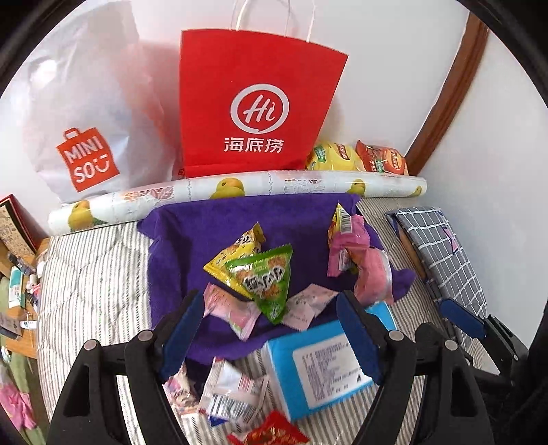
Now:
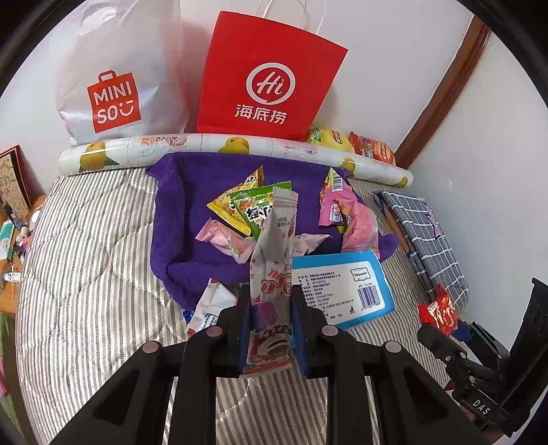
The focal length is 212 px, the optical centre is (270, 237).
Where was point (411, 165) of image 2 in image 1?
[424, 167]
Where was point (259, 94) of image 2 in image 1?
[248, 124]
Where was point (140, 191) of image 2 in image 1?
[134, 252]
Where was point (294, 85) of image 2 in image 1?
[288, 107]
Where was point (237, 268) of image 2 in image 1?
[240, 346]
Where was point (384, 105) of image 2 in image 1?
[391, 108]
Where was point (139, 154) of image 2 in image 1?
[125, 211]
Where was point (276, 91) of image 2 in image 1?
[268, 117]
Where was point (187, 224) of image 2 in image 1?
[185, 294]
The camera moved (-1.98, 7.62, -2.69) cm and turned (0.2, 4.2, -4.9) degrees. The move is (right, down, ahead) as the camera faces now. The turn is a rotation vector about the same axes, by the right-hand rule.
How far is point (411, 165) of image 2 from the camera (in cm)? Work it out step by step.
In image 1: (424, 167)
Lens distortion: too large to triangulate
Estimated depth ≈ 63.2 cm
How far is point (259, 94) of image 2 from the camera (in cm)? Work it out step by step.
In image 1: (248, 124)
Lens distortion: too large to triangulate
Estimated depth ≈ 30.4 cm
